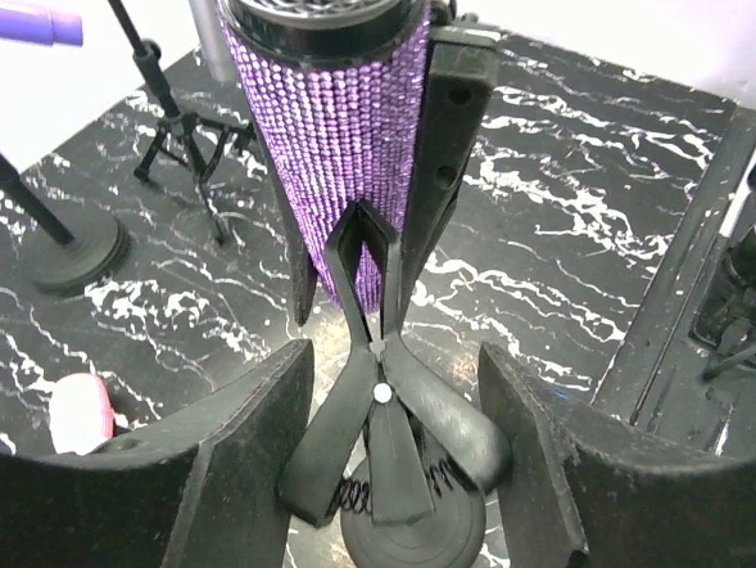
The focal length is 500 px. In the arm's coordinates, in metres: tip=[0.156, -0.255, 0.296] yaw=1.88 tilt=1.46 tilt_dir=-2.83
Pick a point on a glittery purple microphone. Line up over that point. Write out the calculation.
Glittery purple microphone: at (329, 50)
Going straight down, the gripper lands at: (414, 519)
Error right in the image ≈ -0.009 m
Error up in the image ≈ 0.026 m
Image right, in the arm's axes = (cos(yaw), sin(yaw)) = (cos(1.88), sin(1.88)) = (-0.304, 0.953)
Image up, in the arm's axes = (-sin(yaw), cos(yaw)) = (-0.953, -0.304)
Move = error right × image right + error up × image up = -0.009 × (-0.304, 0.953) + 0.026 × (-0.953, -0.304) = (-0.022, -0.016) m
Target = tip + move = (0.156, -0.255) + (-0.022, -0.016) = (0.134, -0.271) m
Distance to move = √((-0.022)² + (-0.016)²) = 0.027 m
Already lined up (within 0.02 m)? 0.027 ≥ 0.02, so no
